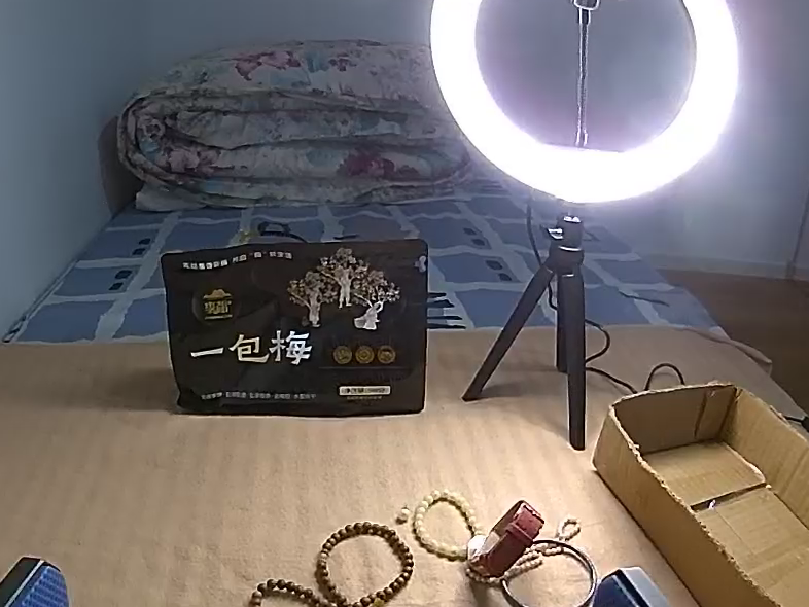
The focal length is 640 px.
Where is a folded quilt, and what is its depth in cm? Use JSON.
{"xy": [290, 125], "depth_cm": 115.2}
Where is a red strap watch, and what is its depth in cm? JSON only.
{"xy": [513, 539], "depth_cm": 38.3}
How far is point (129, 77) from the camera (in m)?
1.27
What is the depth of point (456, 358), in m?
0.67
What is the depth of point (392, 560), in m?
0.43
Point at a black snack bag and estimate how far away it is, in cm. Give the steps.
Position in the image: (295, 327)
Edge pixels: (167, 329), (428, 327)
Apparent span = √((428 - 167)² + (329 - 327)²) = 261 px
Actual span ≈ 23.5 cm
Distance from the camera = focal length × actual span / apparent span = 640 × 23.5 / 261 = 57.6 cm
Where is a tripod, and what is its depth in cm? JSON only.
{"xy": [574, 347], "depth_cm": 53.7}
